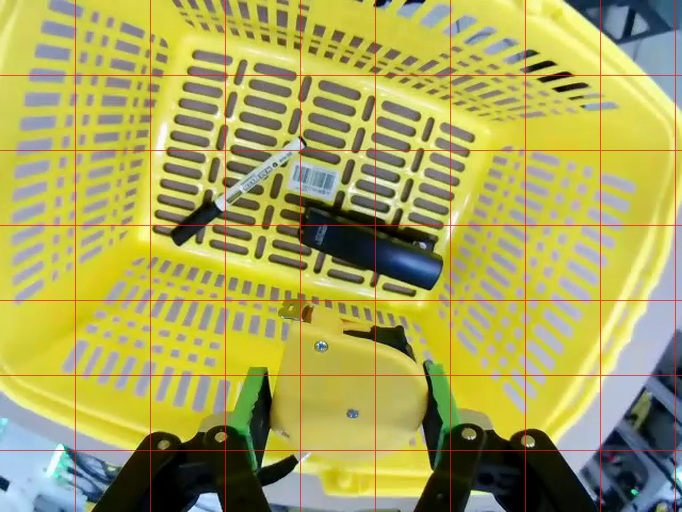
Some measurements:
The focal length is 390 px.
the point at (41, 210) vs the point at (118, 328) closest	the point at (41, 210)
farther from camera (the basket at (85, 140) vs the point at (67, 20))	the basket at (85, 140)
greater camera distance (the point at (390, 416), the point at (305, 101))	the point at (305, 101)
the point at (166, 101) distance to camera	26.9 cm
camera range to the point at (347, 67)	27.2 cm
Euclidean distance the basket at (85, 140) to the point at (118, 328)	12.2 cm
